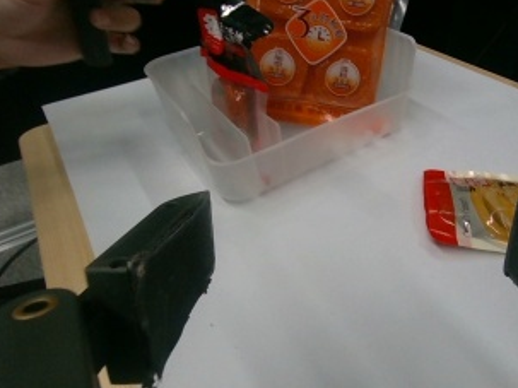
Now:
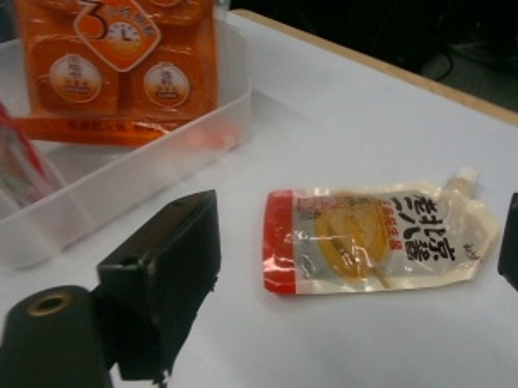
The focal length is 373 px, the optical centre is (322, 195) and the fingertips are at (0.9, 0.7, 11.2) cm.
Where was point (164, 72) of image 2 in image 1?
[343, 67]
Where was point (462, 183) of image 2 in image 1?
out of view
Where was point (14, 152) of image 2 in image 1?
[254, 112]
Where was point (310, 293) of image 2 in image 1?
[469, 247]
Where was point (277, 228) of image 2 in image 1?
[438, 195]
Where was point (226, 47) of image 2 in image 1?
[393, 52]
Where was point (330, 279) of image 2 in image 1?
[486, 239]
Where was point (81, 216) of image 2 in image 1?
[280, 169]
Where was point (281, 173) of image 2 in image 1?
[429, 158]
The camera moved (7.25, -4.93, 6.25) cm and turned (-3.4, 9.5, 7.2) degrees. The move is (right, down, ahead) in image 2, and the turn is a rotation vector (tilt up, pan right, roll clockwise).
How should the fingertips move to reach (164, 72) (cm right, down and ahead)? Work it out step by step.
In image 1: (343, 67)
Lens distortion: small
With the camera's turn undone = (343, 67) rotated by (3.4, -9.5, -7.2) degrees = (263, 43)
Disparity in x = 263 - 164 = 99 px
Pixels from centre = 263 - 322 = -59 px
Depth = (focal length × move right - pixels from centre × move ahead) / disparity = (373 × 7.25 - (-59) × 6.25) / 99 = (2704.25 - (-368.75)) / 99 = 3073 / 99 = 31.0 cm
Right of the camera = (x - centre x) × depth / focal length = (164 - 322) × 31.0 / 373 = -13.1 cm
Down from the camera = (y - centre y) × depth / focal length = (72 - 195) × 31.0 / 373 = -10.2 cm
Offset = (right, down, depth) - fingertips = (-13.1, -10.2, 31.0) - (0.9, 0.7, 11.2) = (-14.0, -10.9, 19.8) cm
Would closing now pinch that exact spot? no
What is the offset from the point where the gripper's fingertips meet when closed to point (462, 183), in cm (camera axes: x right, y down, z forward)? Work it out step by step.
In image 1: out of view, so can't triangulate
Depth by eye ≈ 28.2 cm
Right of the camera = (x - centre x) × depth / focal length = (462 - 322) × 28.2 / 373 = 10.6 cm
Down from the camera = (y - centre y) × depth / focal length = (183 - 195) × 28.2 / 373 = -0.9 cm
Offset = (right, down, depth) - fingertips = (10.6, -0.9, 28.2) - (0.9, 0.7, 11.2) = (9.7, -1.6, 17.0) cm
Would closing now pinch that exact spot? no
